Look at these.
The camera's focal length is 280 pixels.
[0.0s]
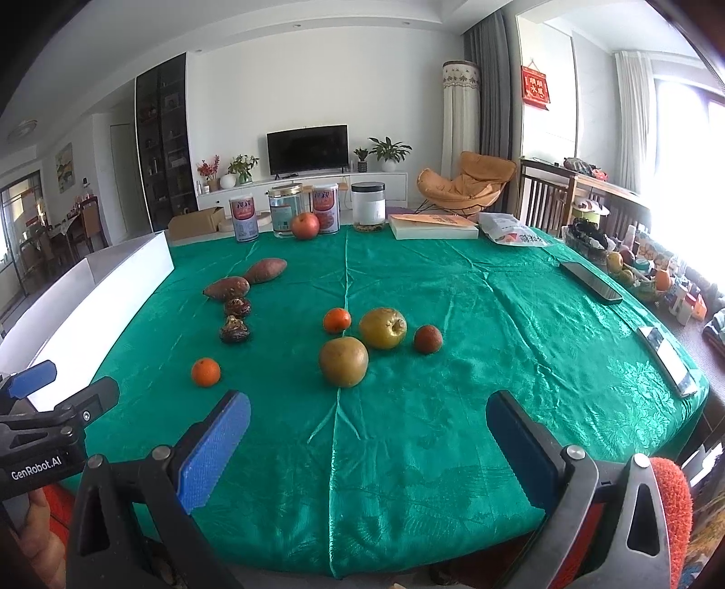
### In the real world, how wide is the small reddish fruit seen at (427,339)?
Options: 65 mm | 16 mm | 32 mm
32 mm

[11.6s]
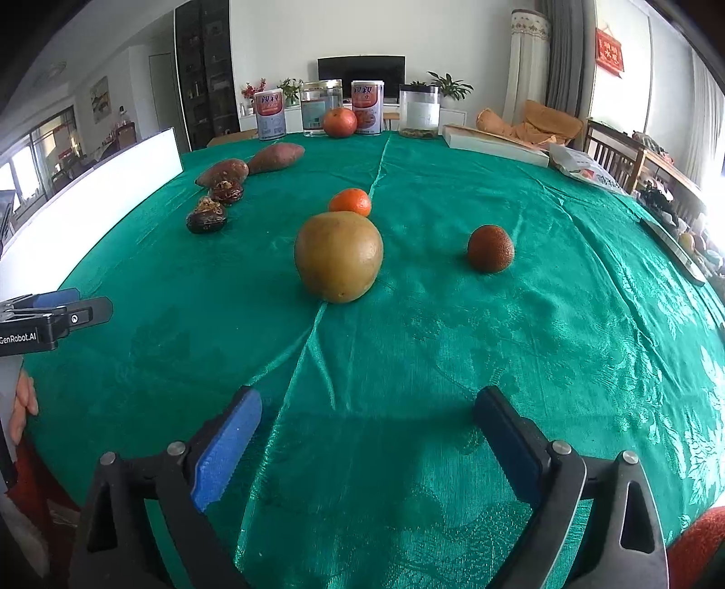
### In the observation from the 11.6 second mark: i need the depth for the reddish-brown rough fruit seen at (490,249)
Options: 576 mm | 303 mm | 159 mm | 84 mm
159 mm

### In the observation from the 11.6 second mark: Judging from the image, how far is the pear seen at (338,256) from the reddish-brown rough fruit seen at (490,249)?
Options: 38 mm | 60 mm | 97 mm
97 mm

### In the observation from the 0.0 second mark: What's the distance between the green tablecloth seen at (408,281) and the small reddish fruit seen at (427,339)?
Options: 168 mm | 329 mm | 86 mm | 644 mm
168 mm

